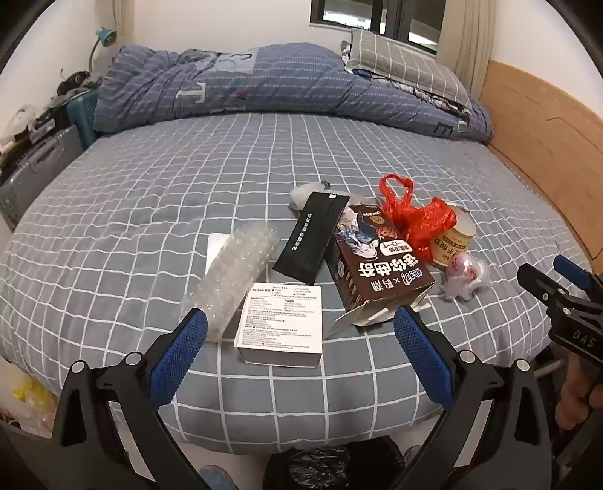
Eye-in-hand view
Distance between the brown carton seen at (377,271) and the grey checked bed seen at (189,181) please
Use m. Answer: 0.382 m
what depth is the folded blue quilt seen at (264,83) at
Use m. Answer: 0.692 m
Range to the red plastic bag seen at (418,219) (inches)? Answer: 10.6 in
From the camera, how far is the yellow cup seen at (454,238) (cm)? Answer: 27.0 cm
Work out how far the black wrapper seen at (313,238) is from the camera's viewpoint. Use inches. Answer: 11.0 in
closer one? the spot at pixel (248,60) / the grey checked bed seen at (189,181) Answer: the grey checked bed seen at (189,181)
